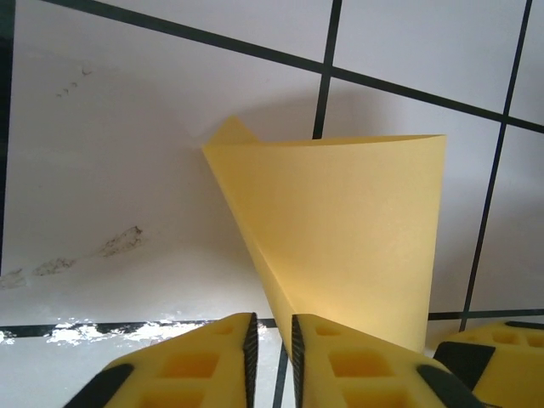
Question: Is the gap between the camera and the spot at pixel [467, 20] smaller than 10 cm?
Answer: No

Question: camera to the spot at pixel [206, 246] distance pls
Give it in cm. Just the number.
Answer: 12.0

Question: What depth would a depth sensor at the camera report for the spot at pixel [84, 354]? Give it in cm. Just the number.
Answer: 11.1

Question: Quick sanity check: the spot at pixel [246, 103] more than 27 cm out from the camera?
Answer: No

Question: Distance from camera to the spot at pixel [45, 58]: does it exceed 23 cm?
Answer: No

